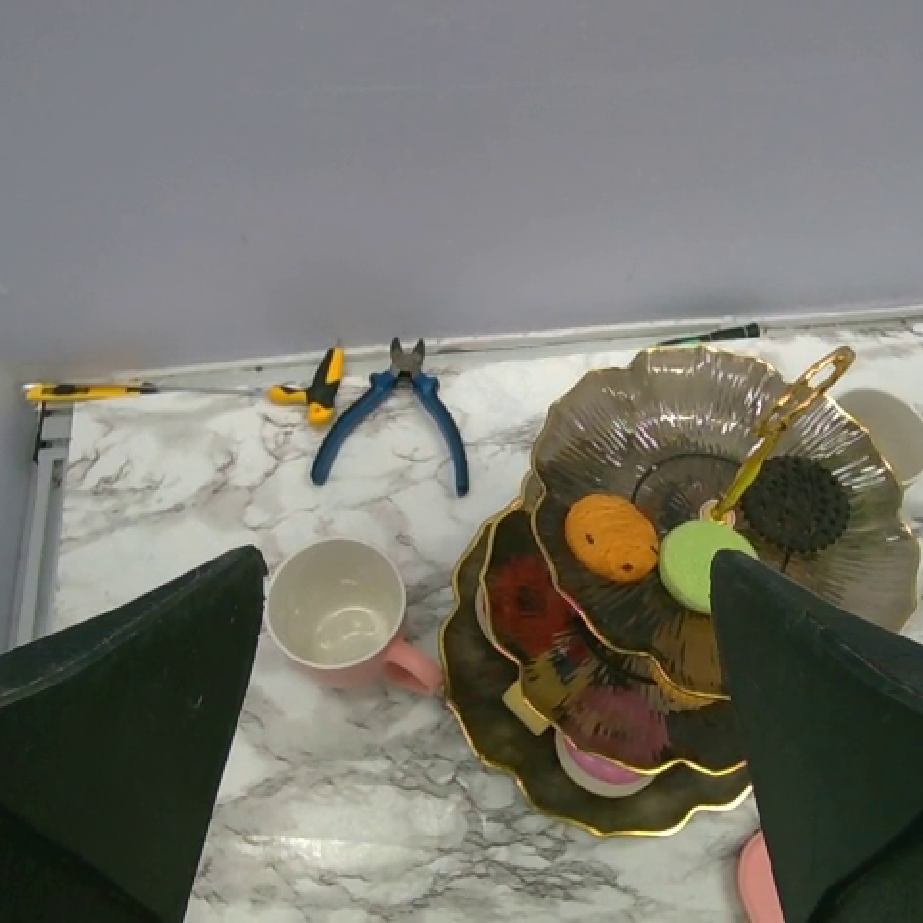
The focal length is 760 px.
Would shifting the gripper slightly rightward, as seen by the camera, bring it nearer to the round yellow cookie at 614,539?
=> yes
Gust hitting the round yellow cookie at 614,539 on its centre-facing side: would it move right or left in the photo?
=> right
